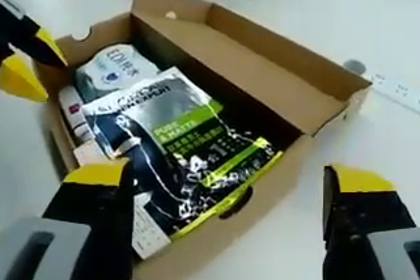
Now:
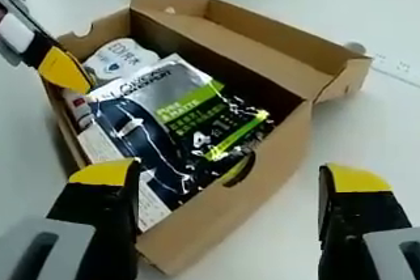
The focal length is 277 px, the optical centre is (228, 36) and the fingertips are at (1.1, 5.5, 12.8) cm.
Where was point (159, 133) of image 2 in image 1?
[156, 154]
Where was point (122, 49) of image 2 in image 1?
[120, 56]
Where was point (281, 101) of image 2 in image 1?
[280, 130]
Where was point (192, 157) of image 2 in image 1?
[189, 183]
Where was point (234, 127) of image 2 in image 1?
[232, 153]
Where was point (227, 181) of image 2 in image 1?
[222, 211]
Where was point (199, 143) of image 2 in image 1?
[196, 168]
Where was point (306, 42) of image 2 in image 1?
[307, 60]
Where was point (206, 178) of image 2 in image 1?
[201, 204]
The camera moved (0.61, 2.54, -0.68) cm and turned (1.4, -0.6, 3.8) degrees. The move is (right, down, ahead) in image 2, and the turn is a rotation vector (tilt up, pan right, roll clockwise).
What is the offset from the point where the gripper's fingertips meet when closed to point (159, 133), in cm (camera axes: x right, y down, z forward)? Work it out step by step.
Same point in image 1: (156, 154)
Lens distortion: too large to triangulate
Depth by eye ~ 20.3 cm
Right of the camera ~ -5.4 cm
Down from the camera ~ 7.6 cm
Offset = (right, down, depth) - fingertips = (-5.4, 7.6, 20.3) - (1.1, 5.5, 12.8) = (-6.5, 2.1, 7.5) cm
Would closing now pinch that exact spot? no
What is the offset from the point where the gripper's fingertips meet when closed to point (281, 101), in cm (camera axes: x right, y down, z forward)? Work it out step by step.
Same point in image 1: (280, 130)
Lens distortion: too large to triangulate
Depth by eye ~ 21.4 cm
Right of the camera ~ 4.3 cm
Down from the camera ~ 5.2 cm
Offset = (right, down, depth) - fingertips = (4.3, 5.2, 21.4) - (1.1, 5.5, 12.8) = (3.2, -0.3, 8.6) cm
Would closing now pinch that exact spot? no
